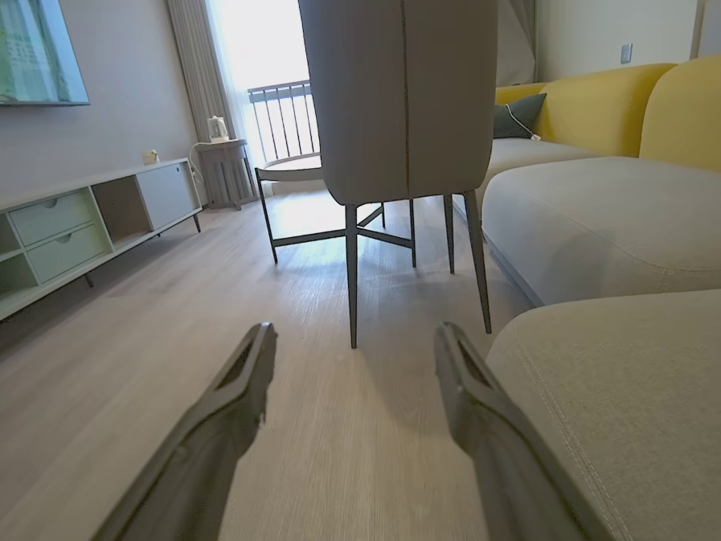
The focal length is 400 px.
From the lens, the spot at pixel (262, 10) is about 348.4 cm away.
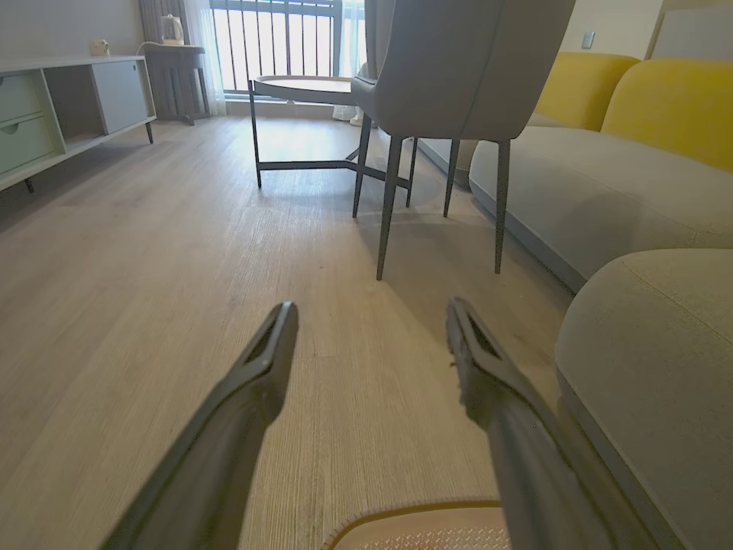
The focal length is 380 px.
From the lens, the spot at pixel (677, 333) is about 44.7 cm away.
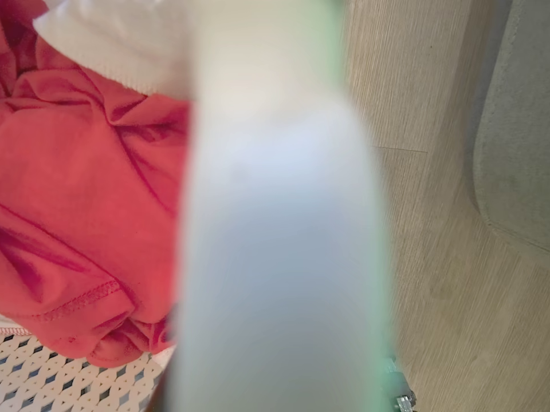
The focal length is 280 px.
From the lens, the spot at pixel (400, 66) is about 35.4 cm away.
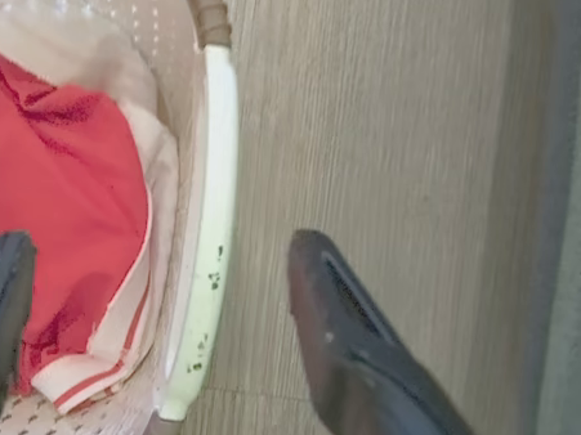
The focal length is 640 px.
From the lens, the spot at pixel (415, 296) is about 37.3 cm away.
